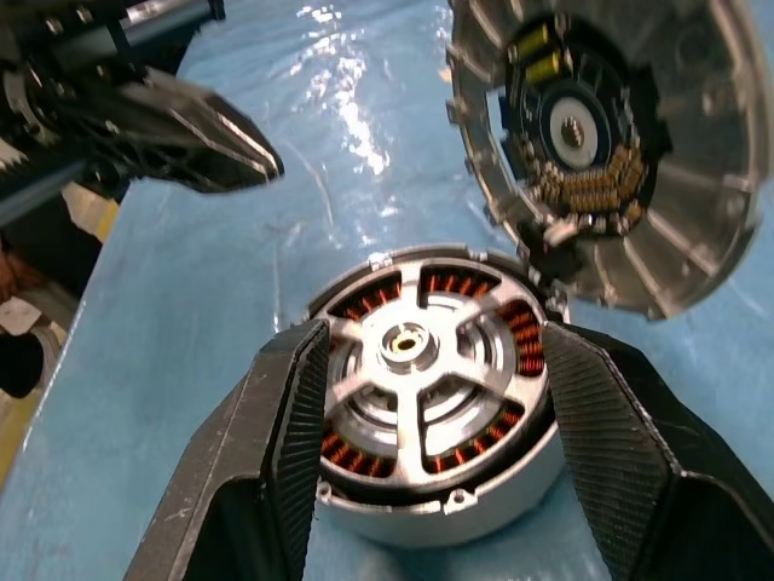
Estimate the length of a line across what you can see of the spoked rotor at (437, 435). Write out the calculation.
Physical size ≈ 9.2 cm
Edge pixels: (431, 246), (441, 545)
Size in pixels = √((441 - 431)² + (545 - 246)²) = 299 px
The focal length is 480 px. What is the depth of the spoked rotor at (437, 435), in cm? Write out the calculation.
Depth = focal length × physical size / size in pixels = 480 × 9.2 / 299 = 14.8 cm
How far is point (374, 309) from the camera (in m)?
0.16
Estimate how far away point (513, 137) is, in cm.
13.5
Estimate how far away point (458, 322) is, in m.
0.14
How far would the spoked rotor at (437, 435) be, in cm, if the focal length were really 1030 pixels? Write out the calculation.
Depth = focal length × physical size / size in pixels = 1030 × 9.2 / 299 = 31.7 cm
